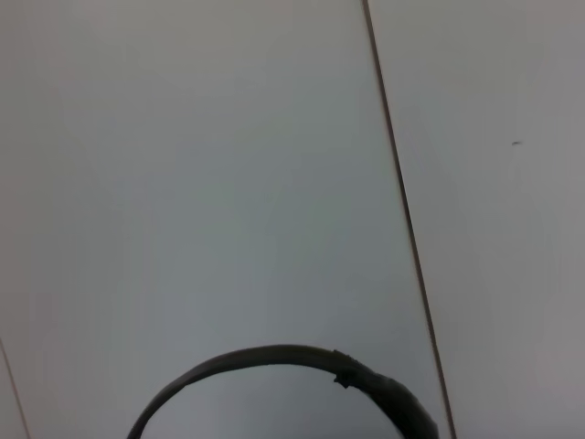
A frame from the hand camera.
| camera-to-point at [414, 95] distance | 36.0 cm |
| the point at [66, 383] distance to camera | 50.0 cm |
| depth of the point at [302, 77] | 38.1 cm |
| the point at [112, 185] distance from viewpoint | 44.6 cm |
